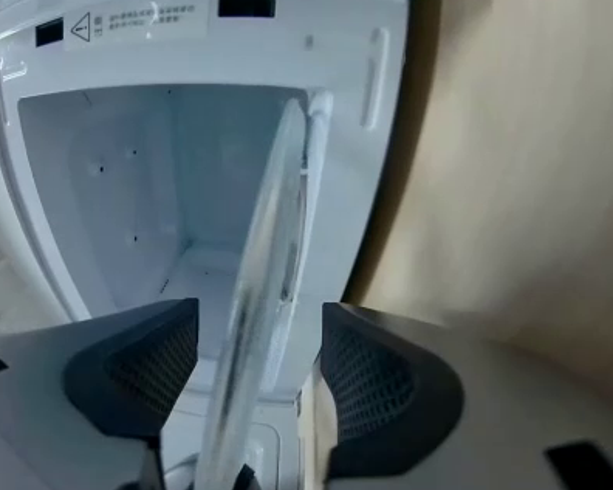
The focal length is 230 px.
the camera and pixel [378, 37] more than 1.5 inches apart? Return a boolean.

true

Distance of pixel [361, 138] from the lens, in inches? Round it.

approx. 4 inches

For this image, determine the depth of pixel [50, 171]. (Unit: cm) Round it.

approx. 10 centimetres

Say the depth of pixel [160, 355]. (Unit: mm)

approx. 65 millimetres

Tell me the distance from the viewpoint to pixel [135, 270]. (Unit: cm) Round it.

approx. 28 centimetres

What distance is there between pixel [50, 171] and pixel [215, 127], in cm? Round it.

approx. 24 centimetres

